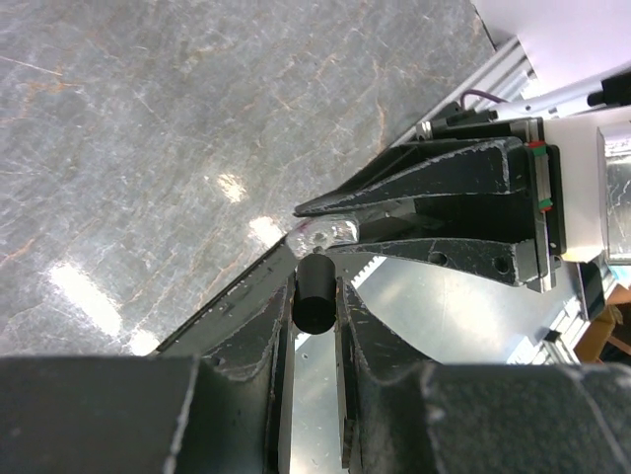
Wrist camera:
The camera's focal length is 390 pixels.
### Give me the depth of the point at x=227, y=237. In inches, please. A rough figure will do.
20 inches

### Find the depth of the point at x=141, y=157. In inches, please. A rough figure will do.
18 inches

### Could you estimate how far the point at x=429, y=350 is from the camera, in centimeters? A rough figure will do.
65 centimeters

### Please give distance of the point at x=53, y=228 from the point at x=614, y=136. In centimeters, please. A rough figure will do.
50 centimeters

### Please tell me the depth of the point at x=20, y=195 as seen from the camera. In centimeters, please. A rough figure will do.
41 centimeters

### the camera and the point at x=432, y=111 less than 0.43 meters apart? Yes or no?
no

